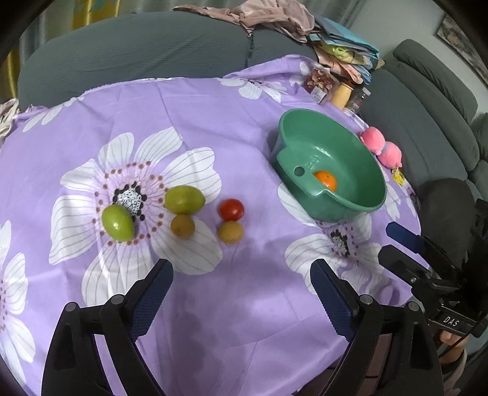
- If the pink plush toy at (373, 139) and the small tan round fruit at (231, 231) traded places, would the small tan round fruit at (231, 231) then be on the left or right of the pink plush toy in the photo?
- Right
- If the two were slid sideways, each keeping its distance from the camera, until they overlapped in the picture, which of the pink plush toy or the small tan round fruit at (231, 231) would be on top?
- The small tan round fruit
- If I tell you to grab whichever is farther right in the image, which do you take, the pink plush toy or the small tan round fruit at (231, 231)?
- The pink plush toy
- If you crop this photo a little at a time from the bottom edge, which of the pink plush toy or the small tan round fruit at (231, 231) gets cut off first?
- The small tan round fruit
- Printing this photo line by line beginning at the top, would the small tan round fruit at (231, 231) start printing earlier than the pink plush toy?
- No
